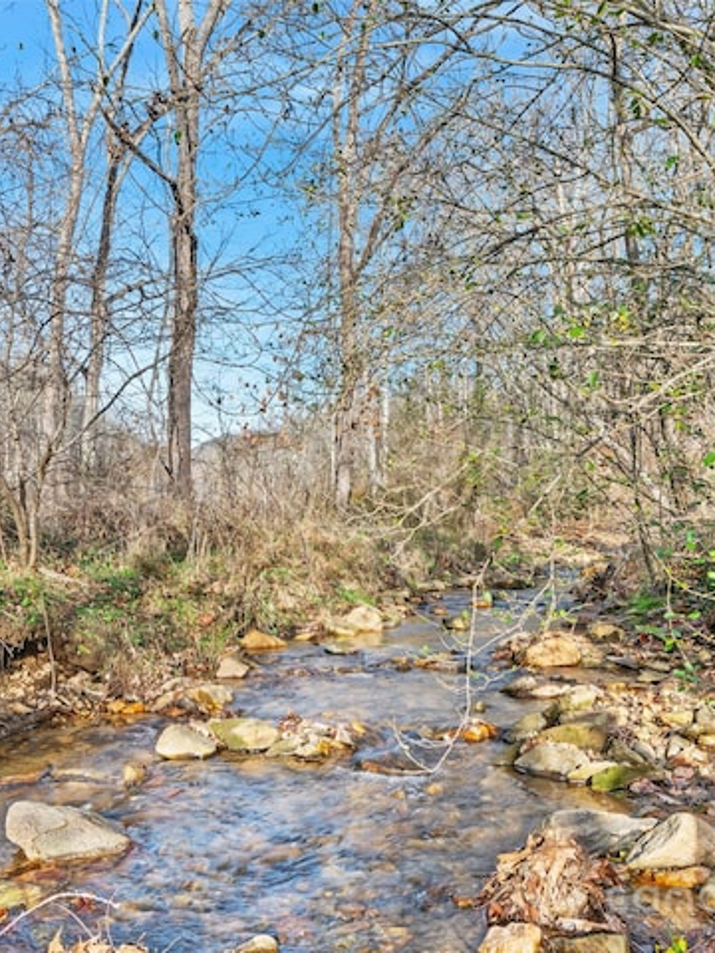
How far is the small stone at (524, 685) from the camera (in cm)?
716.2
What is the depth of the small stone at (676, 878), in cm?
389.8
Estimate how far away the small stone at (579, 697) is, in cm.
644.9
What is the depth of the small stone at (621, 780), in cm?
519.3
